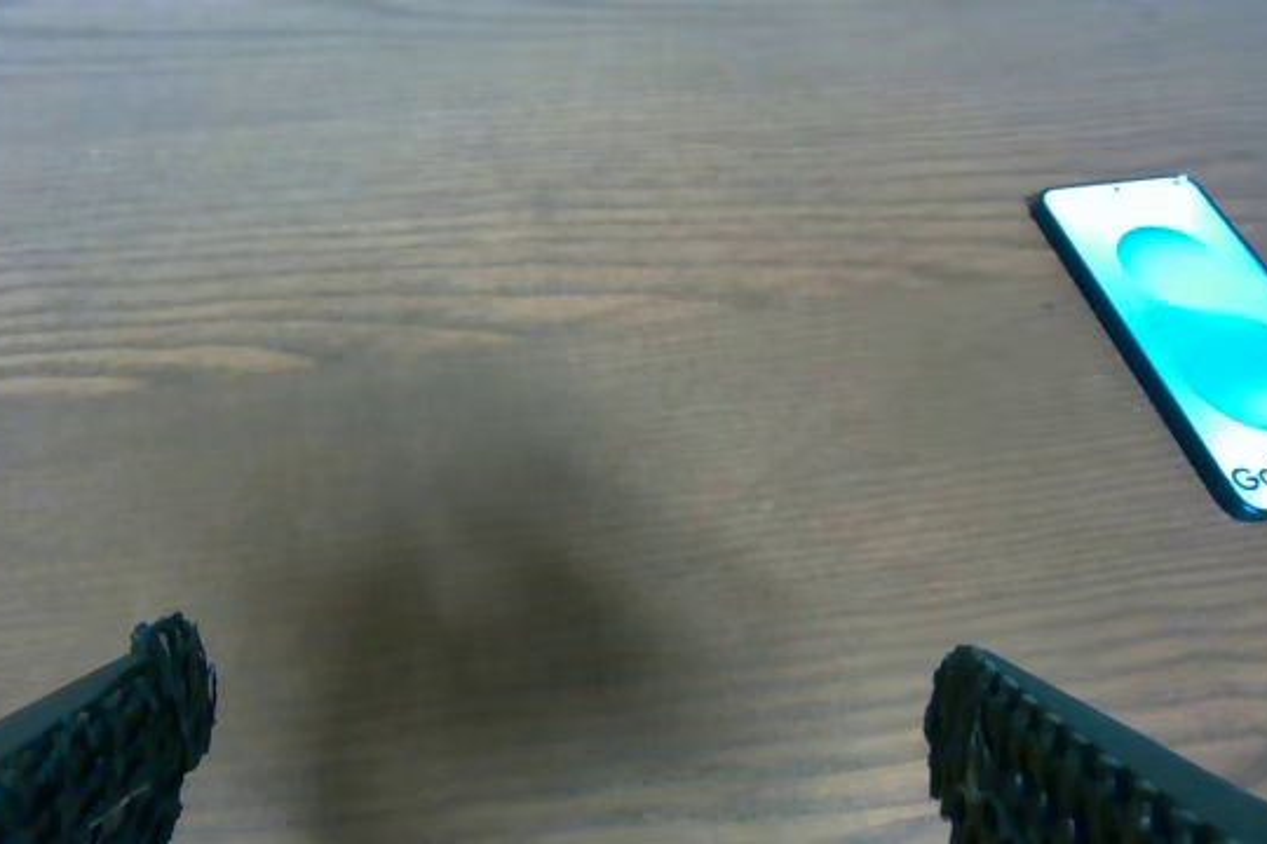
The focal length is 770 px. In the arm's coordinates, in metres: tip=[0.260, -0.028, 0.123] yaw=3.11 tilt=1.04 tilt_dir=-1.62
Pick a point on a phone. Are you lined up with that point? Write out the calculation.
Phone: at (1207, 324)
Going straight down, the gripper lands at: (554, 817)
Gap right in the picture ≈ 0.249 m
Gap up in the picture ≈ 0.171 m
Picture right, in the arm's axes = (cos(yaw), sin(yaw)) = (cos(3.11), sin(3.11)) = (-1.000, 0.032)
Picture up, in the arm's axes = (-sin(yaw), cos(yaw)) = (-0.032, -1.000)
Move = gap right × picture right + gap up × picture up = 0.249 × (-1.000, 0.032) + 0.171 × (-0.032, -1.000) = (-0.254, -0.163) m
Target = tip + move = (0.260, -0.028) + (-0.254, -0.163) = (0.006, -0.191) m
Distance to move = √((-0.254)² + (-0.163)²) = 0.302 m
Lined up (within 0.02 m)? 0.302 ≥ 0.02, so no
